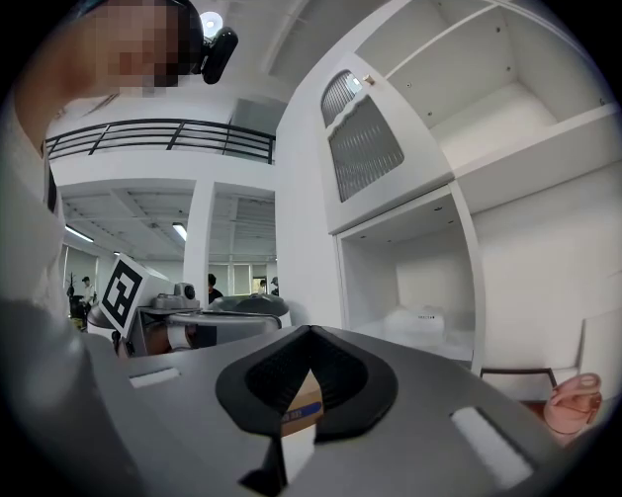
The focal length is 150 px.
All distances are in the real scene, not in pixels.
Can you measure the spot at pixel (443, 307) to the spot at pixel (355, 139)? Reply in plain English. Around 0.519 m, point to point.
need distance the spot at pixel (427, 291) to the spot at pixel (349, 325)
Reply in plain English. I'd say 0.271 m.
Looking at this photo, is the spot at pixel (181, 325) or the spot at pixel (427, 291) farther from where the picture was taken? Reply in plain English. The spot at pixel (427, 291) is further.
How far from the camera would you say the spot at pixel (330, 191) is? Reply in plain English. 0.394 m from the camera.
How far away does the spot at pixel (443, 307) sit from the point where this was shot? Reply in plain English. I'd say 0.329 m.
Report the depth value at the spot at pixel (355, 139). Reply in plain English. 0.317 m.
